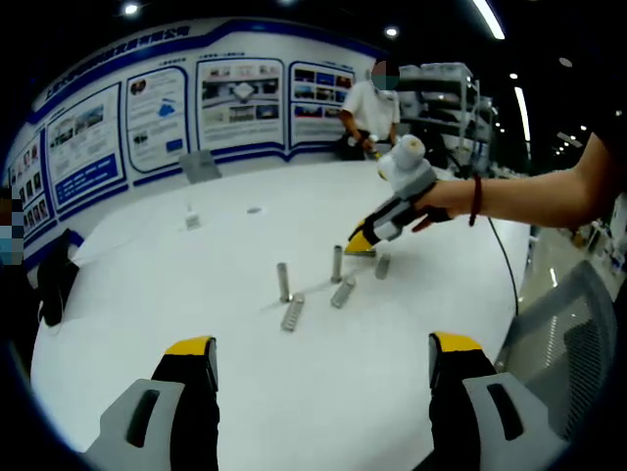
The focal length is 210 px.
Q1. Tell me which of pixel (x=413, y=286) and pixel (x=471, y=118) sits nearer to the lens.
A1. Pretty sure it's pixel (x=413, y=286).

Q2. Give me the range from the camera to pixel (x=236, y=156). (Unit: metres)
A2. Estimated at 1.992 m.

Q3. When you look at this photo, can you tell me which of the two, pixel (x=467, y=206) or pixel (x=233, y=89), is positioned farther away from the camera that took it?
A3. Pixel (x=233, y=89), I'd say.

